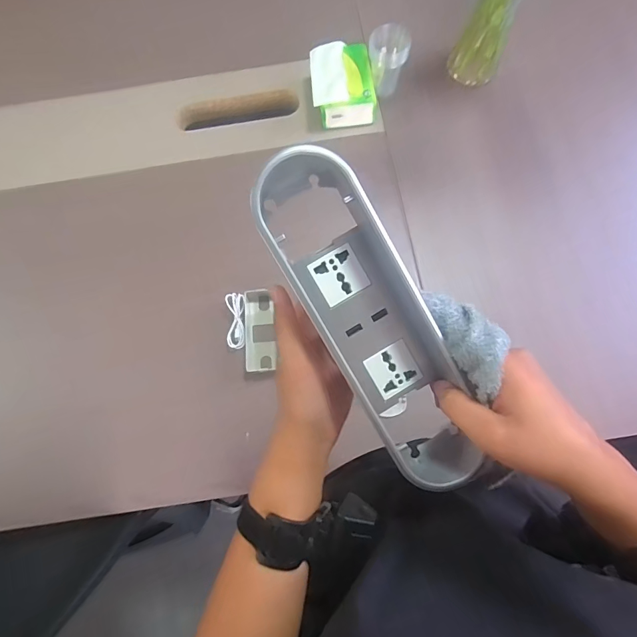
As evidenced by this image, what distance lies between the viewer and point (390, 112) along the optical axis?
2.671ft

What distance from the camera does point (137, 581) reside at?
60.17 inches

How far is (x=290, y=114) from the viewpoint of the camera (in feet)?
2.78

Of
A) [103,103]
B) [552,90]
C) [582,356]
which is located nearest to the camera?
[582,356]

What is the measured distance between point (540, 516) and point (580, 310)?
0.49 metres

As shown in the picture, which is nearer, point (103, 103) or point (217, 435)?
point (217, 435)

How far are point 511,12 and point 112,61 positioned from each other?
1.75m

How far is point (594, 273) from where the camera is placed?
717 millimetres

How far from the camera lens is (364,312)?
305 mm

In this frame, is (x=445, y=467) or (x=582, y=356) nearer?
(x=445, y=467)

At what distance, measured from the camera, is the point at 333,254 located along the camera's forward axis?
298 mm

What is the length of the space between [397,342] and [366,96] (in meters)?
0.62

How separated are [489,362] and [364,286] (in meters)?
0.10

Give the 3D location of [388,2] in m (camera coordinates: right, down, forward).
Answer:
(0.181, -0.816, 1.048)

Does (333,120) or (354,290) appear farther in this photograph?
(333,120)

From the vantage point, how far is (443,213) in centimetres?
74.3

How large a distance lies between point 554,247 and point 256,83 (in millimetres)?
679

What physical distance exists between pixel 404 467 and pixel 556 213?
669 mm

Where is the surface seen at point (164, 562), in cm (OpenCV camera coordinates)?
(-60.2, 95.5, 158.5)

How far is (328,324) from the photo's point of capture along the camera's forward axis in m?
0.30

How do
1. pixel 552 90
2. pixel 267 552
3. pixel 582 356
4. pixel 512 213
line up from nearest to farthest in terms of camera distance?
pixel 267 552
pixel 582 356
pixel 512 213
pixel 552 90

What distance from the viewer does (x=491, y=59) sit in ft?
2.60

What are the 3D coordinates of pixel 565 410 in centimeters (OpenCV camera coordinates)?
(16.7, 6.2, 27.4)
